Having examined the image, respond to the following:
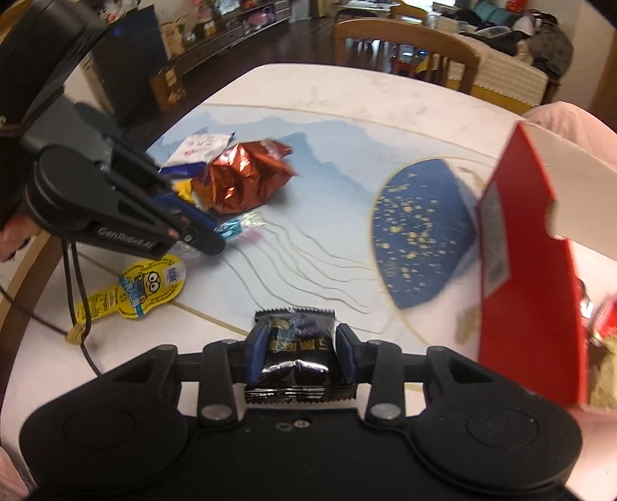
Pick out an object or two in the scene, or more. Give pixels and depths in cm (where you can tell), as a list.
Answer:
- dark cable (81, 290)
- yellow cartoon-printed pouch (135, 290): 21.2 cm
- black snack packet (294, 360): 12.3 cm

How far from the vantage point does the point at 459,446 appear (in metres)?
0.041

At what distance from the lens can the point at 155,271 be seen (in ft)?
0.723

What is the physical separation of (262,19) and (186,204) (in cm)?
374.1

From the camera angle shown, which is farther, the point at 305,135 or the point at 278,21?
the point at 278,21

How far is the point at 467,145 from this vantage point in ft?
0.995

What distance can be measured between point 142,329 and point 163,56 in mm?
2380

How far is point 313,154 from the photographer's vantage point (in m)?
0.298

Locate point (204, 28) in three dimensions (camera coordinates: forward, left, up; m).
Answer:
(1.966, 0.949, 2.263)

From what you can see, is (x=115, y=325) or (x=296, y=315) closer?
(x=296, y=315)

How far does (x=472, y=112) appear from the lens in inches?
13.76

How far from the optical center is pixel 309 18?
3.250 m

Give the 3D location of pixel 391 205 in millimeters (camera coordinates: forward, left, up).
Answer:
(255, -83, 53)

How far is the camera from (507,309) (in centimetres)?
15.4

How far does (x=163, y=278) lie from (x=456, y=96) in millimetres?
500

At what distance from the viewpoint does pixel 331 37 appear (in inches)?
104.99

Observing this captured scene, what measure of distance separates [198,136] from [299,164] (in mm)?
136

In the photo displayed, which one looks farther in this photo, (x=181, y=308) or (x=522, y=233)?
(x=181, y=308)
